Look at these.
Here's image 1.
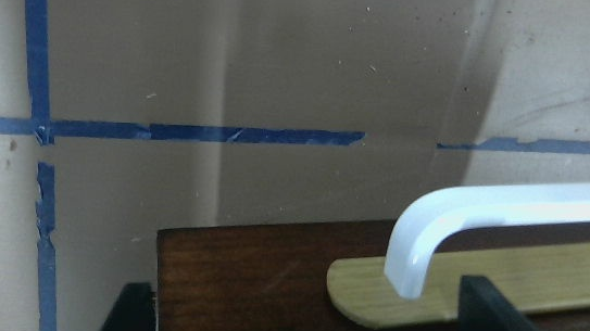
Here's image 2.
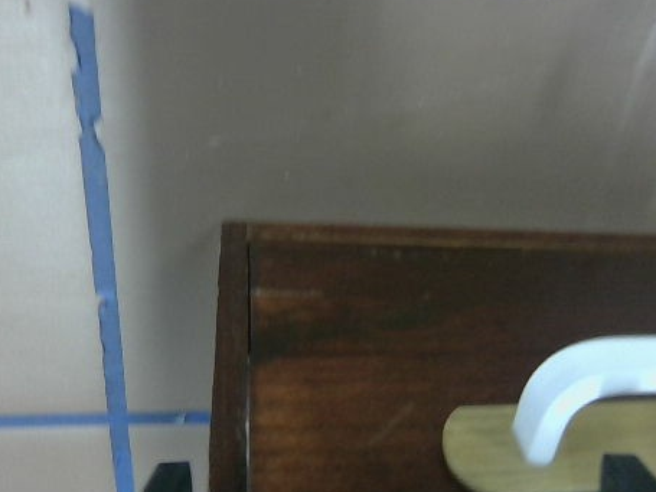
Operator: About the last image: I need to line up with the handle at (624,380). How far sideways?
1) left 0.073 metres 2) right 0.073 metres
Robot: 2)
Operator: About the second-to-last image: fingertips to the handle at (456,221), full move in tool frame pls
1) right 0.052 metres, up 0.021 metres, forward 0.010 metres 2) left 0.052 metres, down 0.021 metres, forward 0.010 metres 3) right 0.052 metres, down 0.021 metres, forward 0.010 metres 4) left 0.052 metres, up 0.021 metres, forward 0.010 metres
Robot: 1)
